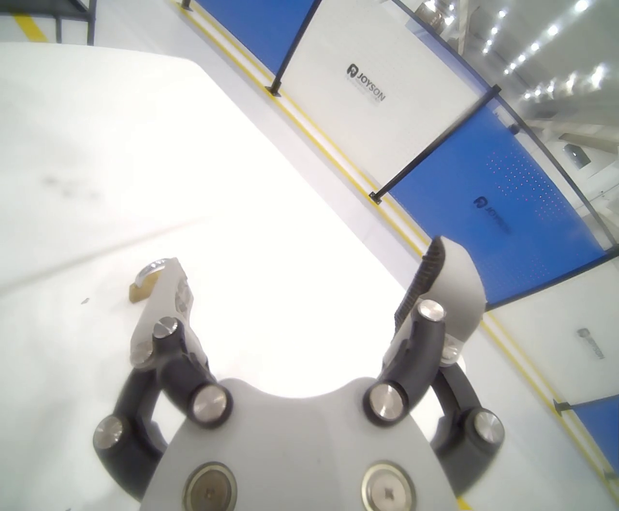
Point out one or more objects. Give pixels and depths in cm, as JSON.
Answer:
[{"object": "padlock", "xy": [140, 291], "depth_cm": 22.4}]

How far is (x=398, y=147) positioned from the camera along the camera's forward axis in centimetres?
194.7

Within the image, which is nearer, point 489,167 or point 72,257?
point 72,257

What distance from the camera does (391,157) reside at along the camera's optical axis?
2.008 metres

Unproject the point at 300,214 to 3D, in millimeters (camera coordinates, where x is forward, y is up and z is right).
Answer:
(467, 59, -15)

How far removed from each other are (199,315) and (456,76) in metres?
2.139

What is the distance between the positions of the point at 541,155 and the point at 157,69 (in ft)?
7.311

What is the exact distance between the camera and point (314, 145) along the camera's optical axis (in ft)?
6.702

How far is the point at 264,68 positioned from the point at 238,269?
2630mm

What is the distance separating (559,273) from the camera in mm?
1725

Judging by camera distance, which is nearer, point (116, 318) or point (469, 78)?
point (116, 318)

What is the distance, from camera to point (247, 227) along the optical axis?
372 mm

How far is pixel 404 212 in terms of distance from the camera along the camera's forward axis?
216.6 cm

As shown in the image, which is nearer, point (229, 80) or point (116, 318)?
point (116, 318)

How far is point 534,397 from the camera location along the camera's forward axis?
6.205 feet

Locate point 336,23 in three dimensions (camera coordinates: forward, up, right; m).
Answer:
(1.759, 1.740, 0.226)

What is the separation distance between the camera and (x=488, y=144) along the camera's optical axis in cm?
162.7

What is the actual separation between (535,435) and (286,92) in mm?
3647
